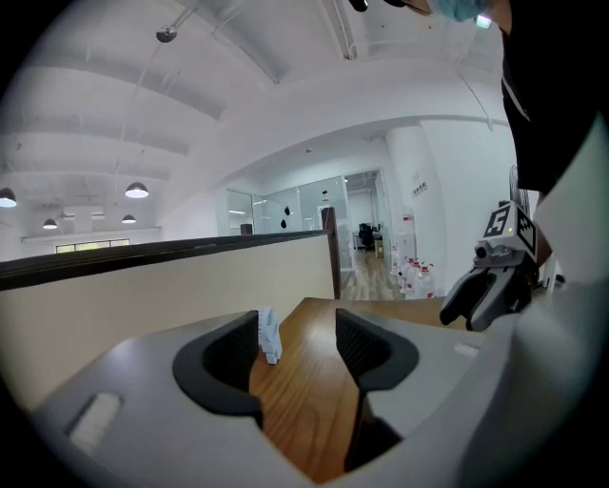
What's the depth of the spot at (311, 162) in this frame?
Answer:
Approximately 3.44 m.
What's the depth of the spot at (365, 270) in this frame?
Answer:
Approximately 3.27 m.
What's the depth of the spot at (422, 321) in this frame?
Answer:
Approximately 0.30 m.
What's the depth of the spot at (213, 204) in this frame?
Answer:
Approximately 2.70 m.
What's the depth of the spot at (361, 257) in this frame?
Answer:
Approximately 4.42 m.
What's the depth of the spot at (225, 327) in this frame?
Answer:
Approximately 0.07 m.
